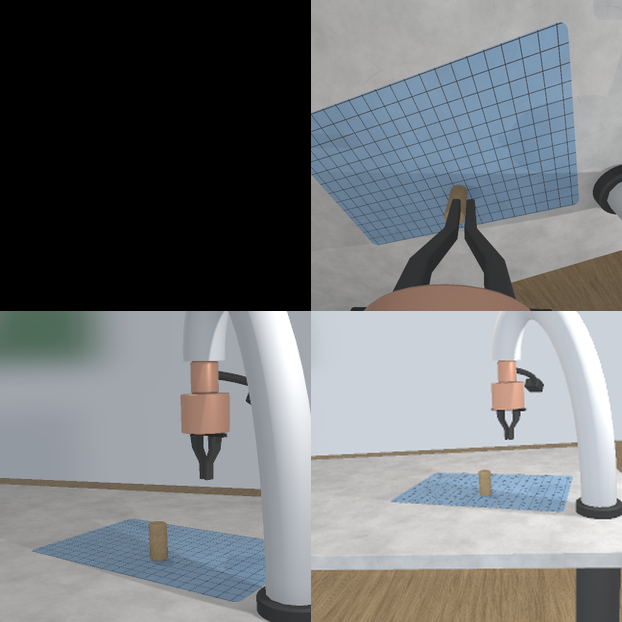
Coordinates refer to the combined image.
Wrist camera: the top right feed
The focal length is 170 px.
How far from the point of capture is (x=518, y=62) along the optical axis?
8.02 inches

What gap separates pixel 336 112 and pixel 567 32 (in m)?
0.307

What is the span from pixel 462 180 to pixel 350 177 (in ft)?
0.607

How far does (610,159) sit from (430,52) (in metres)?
0.293

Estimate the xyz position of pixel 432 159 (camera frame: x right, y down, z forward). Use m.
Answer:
(-0.053, 0.007, 0.275)

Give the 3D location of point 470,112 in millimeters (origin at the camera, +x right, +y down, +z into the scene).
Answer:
(6, -58, 236)

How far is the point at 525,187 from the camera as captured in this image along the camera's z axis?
0.940 ft

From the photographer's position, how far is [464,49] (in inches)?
8.00

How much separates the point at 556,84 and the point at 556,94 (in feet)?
0.036

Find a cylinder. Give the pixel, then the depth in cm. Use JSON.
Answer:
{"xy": [457, 194], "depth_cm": 27.2}

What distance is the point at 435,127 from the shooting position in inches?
9.85

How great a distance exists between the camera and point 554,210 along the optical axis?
30.4 cm

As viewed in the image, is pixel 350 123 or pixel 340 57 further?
pixel 350 123

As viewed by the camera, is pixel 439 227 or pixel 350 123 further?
pixel 439 227

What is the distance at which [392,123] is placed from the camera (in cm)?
25.2

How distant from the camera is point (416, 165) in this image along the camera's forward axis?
282 millimetres

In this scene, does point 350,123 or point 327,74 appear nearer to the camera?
point 327,74

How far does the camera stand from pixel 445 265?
403mm
